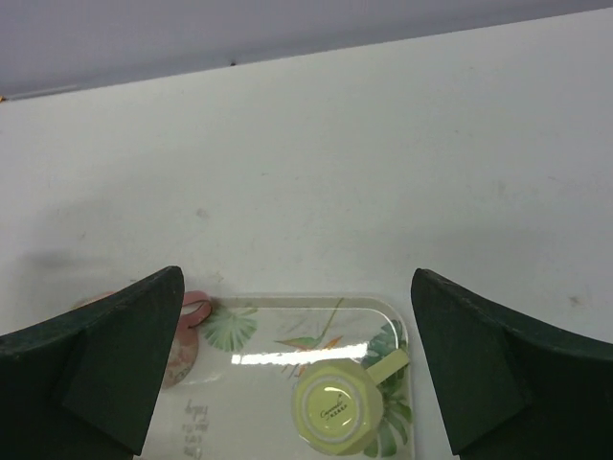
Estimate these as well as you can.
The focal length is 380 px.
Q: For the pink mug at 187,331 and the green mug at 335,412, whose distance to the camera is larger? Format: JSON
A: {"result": "pink mug"}
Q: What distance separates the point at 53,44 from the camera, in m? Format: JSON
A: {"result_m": 0.611}
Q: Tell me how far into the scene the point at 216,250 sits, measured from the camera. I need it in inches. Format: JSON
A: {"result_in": 19.5}
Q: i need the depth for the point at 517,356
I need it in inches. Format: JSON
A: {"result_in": 3.0}
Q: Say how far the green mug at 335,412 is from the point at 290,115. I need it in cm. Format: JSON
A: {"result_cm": 40.4}
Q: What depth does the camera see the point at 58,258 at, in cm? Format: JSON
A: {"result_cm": 55.4}
